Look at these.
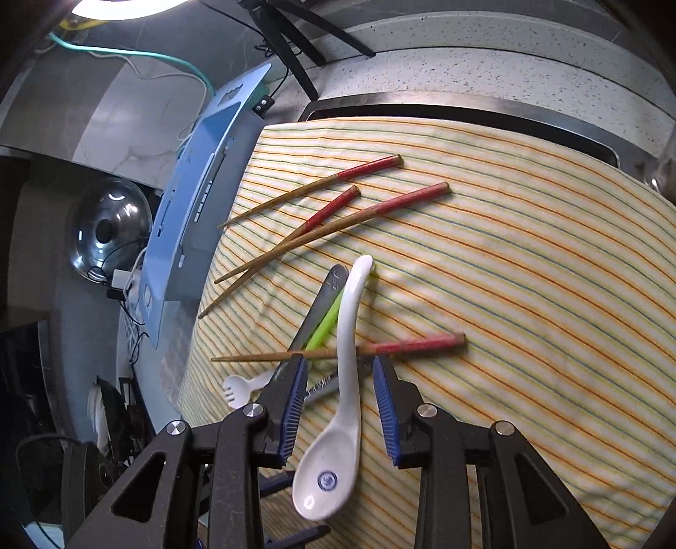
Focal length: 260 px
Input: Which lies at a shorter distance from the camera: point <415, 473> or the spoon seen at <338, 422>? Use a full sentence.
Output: For point <415, 473> versus the spoon seen at <338, 422>, closer to the camera is point <415, 473>.
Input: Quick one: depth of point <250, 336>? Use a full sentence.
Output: Point <250, 336> is at a depth of 0.214 m.
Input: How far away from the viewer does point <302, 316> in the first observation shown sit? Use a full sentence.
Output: The distance from the camera to point <302, 316> in the first observation shown is 0.183 m.
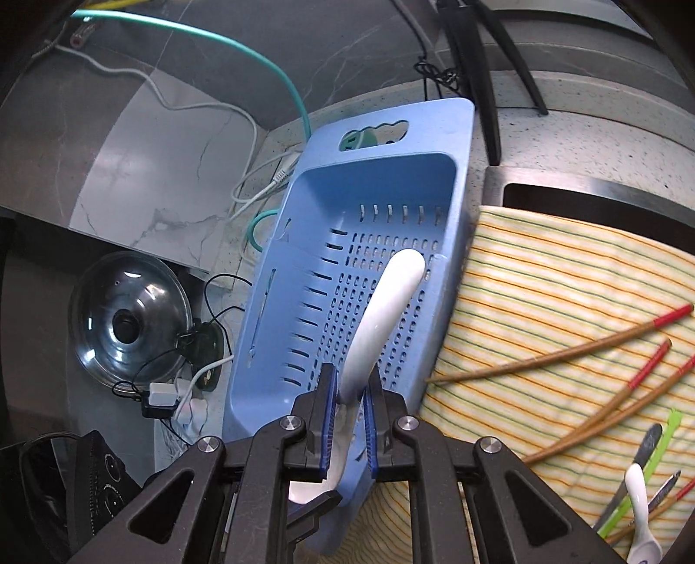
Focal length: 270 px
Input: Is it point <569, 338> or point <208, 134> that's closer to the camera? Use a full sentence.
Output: Comparing point <569, 338> with point <208, 134>, the nearer to the camera is point <569, 338>.
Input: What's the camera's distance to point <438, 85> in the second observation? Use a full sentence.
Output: The camera sees point <438, 85> in the second observation at a depth of 0.182 m.
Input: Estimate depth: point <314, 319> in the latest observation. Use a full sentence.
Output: Point <314, 319> in the latest observation sits 0.289 m from the camera.
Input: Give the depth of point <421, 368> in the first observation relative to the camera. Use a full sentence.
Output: Point <421, 368> in the first observation appears at a camera distance of 0.127 m.
